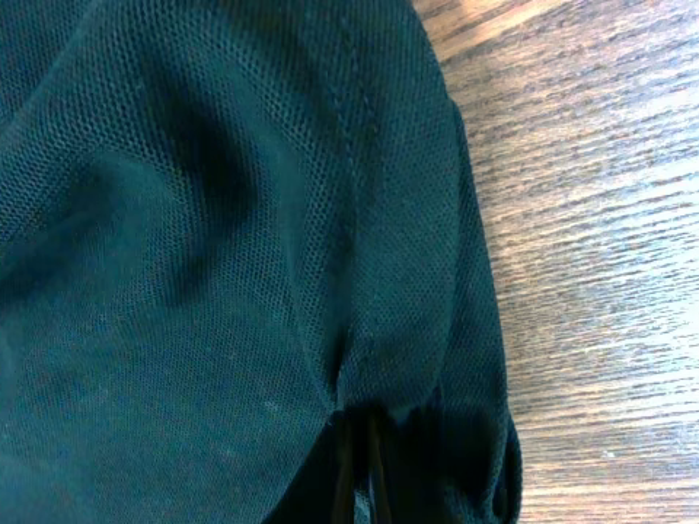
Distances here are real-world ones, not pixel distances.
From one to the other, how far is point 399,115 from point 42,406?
0.128 meters

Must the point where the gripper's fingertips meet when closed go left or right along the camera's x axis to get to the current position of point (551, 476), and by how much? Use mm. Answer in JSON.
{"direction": "right", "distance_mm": 45}

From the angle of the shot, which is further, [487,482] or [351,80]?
[487,482]

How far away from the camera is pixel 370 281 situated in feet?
0.308

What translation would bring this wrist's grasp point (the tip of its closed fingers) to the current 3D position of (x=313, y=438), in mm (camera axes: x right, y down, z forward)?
(-13, 9, 23)

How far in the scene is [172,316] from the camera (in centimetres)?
11.3

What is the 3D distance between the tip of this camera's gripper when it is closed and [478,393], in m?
0.026

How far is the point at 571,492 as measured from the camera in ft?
0.369

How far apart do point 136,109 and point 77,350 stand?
0.069m

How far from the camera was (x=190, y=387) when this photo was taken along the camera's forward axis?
0.121 metres

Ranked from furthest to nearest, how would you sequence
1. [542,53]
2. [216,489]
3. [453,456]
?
1. [216,489]
2. [453,456]
3. [542,53]

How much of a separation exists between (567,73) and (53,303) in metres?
0.127

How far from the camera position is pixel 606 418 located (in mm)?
103

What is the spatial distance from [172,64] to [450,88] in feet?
0.167

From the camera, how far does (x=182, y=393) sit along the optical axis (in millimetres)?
122

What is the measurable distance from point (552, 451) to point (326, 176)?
0.272ft

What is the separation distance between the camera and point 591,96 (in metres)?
0.082

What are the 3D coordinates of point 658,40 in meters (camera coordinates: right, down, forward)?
(0.052, -0.037, 0.076)

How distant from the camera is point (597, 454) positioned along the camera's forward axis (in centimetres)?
10.7

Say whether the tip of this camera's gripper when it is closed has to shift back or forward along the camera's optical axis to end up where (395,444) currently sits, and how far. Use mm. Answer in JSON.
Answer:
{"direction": "back", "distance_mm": 19}

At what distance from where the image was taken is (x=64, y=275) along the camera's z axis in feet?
0.382

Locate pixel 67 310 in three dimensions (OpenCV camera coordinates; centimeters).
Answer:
(-7.0, 1.2, 12.0)

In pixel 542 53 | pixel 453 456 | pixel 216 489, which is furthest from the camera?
pixel 216 489

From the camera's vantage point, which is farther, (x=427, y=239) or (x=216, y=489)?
(x=216, y=489)

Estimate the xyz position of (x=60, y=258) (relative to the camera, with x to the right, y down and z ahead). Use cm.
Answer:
(-6.9, -0.1, 11.5)
